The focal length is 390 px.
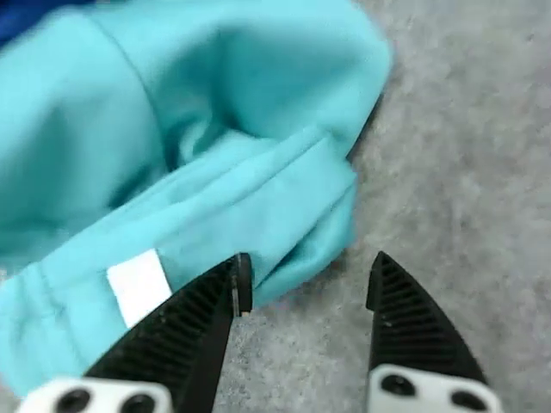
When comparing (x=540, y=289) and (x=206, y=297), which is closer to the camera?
(x=206, y=297)

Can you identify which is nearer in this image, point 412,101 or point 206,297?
point 206,297

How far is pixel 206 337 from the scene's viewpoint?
9.5 centimetres

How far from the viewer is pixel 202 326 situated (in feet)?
0.321

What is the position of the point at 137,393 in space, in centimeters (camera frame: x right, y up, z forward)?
(-2.4, -3.6, 7.4)

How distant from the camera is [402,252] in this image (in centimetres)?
16.7

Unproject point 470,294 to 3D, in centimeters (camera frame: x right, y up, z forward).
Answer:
(8.8, -4.0, 16.9)

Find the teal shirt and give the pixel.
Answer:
[215, 129]

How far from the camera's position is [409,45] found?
168 millimetres

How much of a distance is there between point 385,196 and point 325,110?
4.5 centimetres

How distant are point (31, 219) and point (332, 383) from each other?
0.140 metres

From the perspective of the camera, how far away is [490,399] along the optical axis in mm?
75

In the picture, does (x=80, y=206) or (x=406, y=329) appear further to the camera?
(x=80, y=206)

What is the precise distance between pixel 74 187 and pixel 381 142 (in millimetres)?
128

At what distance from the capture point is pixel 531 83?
0.171 meters

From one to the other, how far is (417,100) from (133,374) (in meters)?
0.149

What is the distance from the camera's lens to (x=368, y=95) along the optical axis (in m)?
0.166

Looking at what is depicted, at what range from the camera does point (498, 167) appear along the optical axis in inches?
6.69
